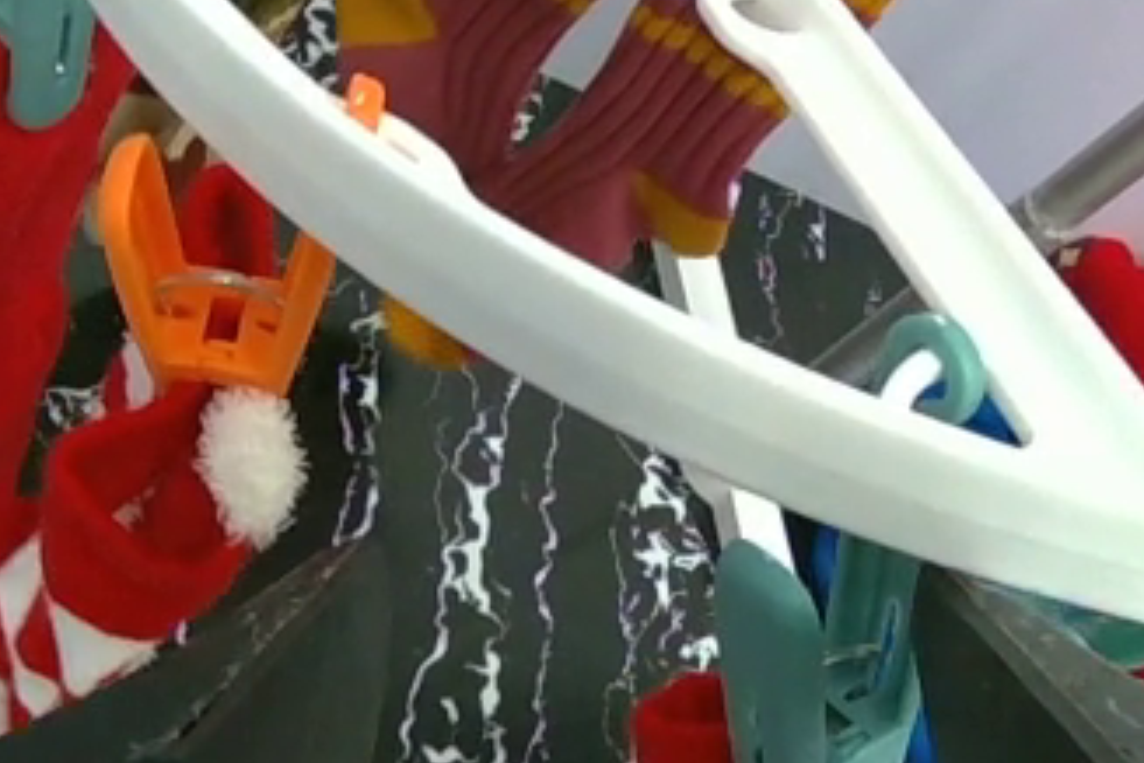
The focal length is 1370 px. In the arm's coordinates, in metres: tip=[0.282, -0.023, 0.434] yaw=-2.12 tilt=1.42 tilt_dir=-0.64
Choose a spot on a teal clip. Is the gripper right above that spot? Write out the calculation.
Teal clip: at (823, 698)
Going straight down, the gripper lands at: (659, 588)
Error right in the image ≈ 0.019 m
Error up in the image ≈ -0.010 m
Image right, in the arm's axes = (cos(yaw), sin(yaw)) = (cos(-2.12), sin(-2.12)) = (-0.522, -0.853)
Image up, in the arm's axes = (-sin(yaw), cos(yaw)) = (0.853, -0.522)
Move = error right * image right + error up * image up = 0.019 * (-0.522, -0.853) + (-0.010) * (0.853, -0.522) = (-0.018, -0.011) m
Target = tip + move = (0.282, -0.023) + (-0.018, -0.011) = (0.264, -0.034) m
Length of the move = sqrt((-0.018)^2 + (-0.011)^2) = 0.021 m
Lined up (within 0.02 m)? 0.021 >= 0.02, so no
